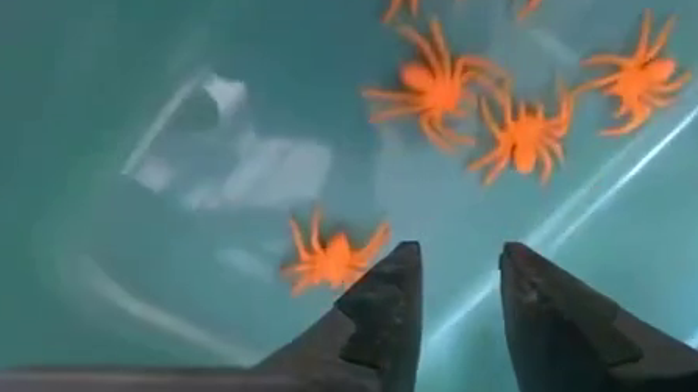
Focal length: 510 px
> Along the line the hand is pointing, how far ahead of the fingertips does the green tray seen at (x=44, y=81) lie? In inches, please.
0.3in
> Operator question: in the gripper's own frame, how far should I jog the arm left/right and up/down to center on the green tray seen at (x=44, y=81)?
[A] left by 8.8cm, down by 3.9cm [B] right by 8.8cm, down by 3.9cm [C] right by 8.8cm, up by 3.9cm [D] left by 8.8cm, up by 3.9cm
D
